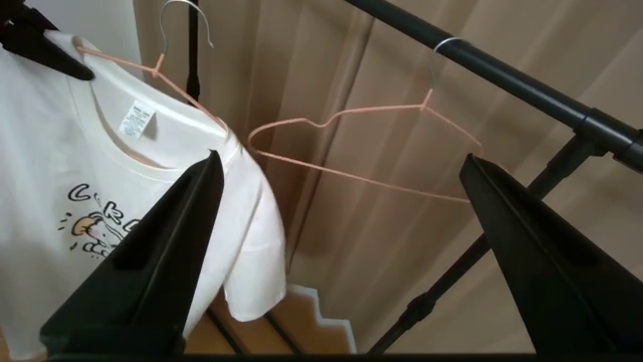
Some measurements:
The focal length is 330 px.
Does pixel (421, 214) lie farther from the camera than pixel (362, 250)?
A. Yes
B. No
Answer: B
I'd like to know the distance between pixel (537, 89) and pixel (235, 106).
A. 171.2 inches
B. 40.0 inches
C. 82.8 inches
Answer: B
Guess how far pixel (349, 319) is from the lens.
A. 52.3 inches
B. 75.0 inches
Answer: A
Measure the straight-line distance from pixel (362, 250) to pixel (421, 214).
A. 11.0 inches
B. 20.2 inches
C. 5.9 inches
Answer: A
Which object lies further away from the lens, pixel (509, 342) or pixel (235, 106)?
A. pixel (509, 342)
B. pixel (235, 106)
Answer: B
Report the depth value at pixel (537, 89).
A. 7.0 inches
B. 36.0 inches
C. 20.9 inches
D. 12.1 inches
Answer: D
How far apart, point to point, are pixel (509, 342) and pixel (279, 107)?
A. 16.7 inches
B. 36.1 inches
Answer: B
